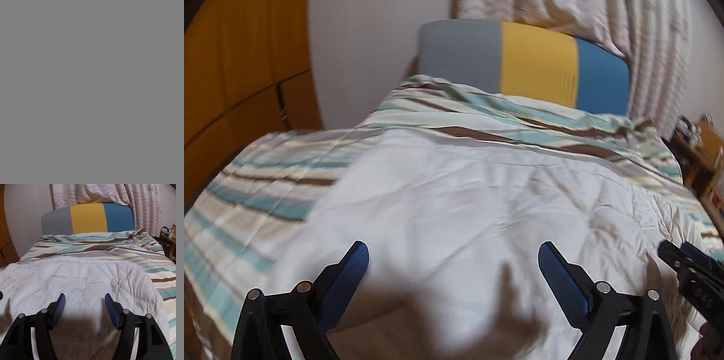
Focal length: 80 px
Which of point (39, 318) or point (98, 223) is the shorter distance from the camera? Reply in plain English.
Going with point (39, 318).
I need to know which of point (130, 296) and point (75, 224) is farther from the camera. Reply in plain English.
Looks like point (75, 224).
What's the z-distance of point (107, 314) from the camera? Reply in plain English.
Around 11.1cm.
Please tell me the depth of point (92, 239) as seen from the camera. Reply in plain English.
Point (92, 239) sits about 79.8cm away.
Distance from camera to point (101, 233): does it exceed 34cm?
yes
How far is point (75, 224) located from point (98, 223)? Reply in plain English.
Somewhere around 24.5cm.
How far is point (101, 233) away from point (92, 239)? Reply in plain English.
About 13.5cm apart.
